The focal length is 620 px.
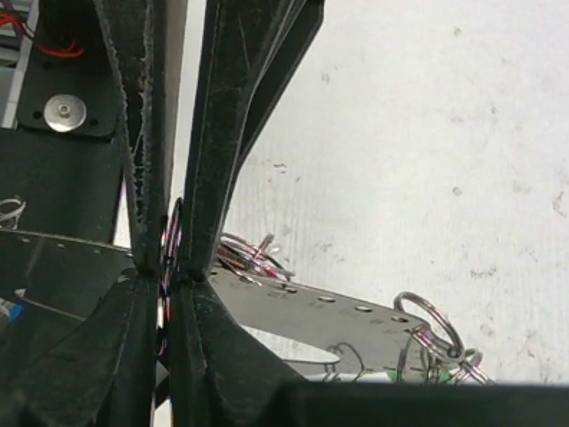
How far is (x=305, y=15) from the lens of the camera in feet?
0.516

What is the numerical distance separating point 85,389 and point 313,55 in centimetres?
43.8

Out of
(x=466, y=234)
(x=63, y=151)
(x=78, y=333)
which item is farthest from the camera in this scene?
(x=466, y=234)

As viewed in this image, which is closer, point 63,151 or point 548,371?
point 63,151

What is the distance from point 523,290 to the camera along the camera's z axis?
1.535 ft

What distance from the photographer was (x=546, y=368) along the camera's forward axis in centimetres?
45.4

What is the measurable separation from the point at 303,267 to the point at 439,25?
235 mm

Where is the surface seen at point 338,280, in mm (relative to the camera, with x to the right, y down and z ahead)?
(35, 45, 437)

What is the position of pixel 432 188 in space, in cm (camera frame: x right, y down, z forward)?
(10.4, -1.8, 47.5)

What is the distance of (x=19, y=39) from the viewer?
0.426 metres

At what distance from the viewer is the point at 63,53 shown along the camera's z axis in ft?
1.398

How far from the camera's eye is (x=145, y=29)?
106 mm

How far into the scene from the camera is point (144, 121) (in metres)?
0.113

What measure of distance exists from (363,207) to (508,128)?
0.449ft

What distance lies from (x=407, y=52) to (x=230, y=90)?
0.422m

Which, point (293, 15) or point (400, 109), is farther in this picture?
point (400, 109)

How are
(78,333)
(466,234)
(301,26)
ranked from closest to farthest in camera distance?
(78,333) → (301,26) → (466,234)

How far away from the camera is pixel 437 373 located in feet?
0.573

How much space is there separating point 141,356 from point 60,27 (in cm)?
37.3

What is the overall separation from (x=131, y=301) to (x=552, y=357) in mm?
406

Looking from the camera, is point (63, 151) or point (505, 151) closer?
point (63, 151)

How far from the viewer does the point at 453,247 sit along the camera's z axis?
46.5cm

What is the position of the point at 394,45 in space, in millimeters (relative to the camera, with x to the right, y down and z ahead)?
(84, -132, 507)
